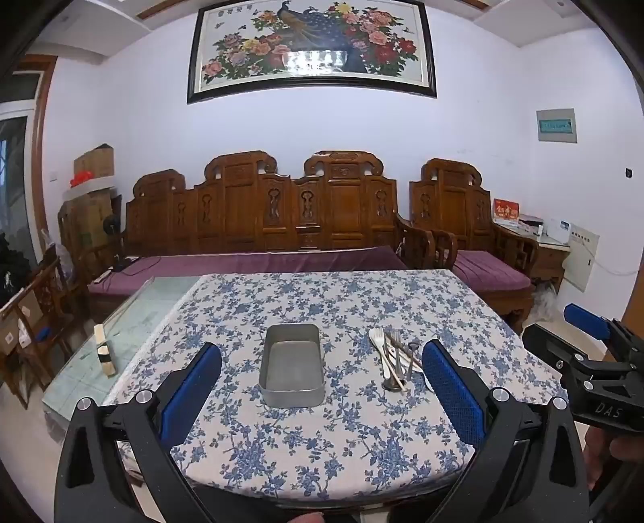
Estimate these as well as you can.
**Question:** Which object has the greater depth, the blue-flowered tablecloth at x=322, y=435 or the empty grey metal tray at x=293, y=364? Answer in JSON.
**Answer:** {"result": "empty grey metal tray"}

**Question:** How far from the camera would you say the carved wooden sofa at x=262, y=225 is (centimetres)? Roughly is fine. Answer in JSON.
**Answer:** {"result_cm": 158}

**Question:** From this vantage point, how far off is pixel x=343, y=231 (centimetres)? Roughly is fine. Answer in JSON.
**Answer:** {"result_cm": 159}

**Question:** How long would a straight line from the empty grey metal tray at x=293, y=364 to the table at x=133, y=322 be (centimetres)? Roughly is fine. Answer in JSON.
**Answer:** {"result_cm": 58}

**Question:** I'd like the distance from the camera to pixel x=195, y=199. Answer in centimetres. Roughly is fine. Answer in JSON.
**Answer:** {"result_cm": 154}

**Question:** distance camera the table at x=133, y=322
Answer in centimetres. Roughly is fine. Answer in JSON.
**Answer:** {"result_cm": 65}

